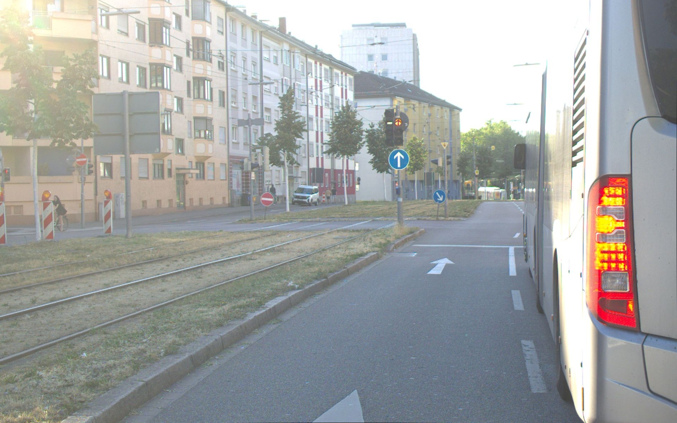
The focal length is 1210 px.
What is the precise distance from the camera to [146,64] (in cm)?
7186

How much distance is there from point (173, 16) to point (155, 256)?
5024 cm

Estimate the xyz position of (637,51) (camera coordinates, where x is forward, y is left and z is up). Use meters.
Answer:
(5.23, -1.30, 0.67)

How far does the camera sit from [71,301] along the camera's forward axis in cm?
1597

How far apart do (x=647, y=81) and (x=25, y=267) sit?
19.7 metres

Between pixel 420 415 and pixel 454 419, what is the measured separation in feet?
0.90

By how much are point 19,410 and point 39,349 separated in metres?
3.77

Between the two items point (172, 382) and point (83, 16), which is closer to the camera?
point (172, 382)

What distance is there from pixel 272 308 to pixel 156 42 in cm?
6241

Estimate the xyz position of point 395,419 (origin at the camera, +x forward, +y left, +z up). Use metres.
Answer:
(7.95, -0.39, -1.39)

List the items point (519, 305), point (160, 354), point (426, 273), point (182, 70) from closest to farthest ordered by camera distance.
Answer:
point (160, 354) < point (519, 305) < point (426, 273) < point (182, 70)

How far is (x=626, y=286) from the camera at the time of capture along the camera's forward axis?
5.21m

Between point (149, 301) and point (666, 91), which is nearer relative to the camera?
point (666, 91)

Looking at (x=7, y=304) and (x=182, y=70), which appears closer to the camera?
(x=7, y=304)

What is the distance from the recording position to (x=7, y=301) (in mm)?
16510

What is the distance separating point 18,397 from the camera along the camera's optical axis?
27.0ft

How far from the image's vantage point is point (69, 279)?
20.5m

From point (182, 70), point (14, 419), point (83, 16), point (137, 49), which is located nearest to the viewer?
point (14, 419)

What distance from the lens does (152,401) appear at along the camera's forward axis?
834 centimetres

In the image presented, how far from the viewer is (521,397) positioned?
8.84 meters

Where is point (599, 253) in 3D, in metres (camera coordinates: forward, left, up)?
(5.34, -1.16, -0.20)

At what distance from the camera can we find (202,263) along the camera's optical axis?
24332 millimetres

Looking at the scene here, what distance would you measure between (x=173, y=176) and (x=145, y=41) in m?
9.69
